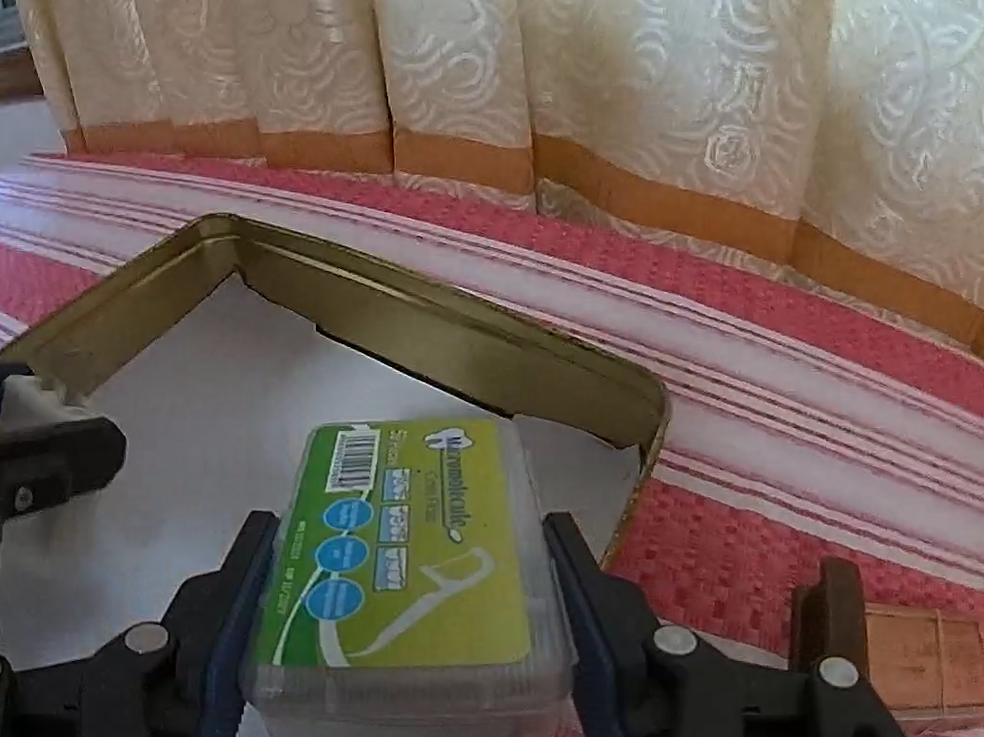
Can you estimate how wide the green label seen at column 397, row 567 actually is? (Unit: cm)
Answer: Probably around 4.2 centimeters.
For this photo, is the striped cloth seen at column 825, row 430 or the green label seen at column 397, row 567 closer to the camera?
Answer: Should be the green label.
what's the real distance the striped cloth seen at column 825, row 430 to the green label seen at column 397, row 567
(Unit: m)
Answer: About 0.215 meters apart.
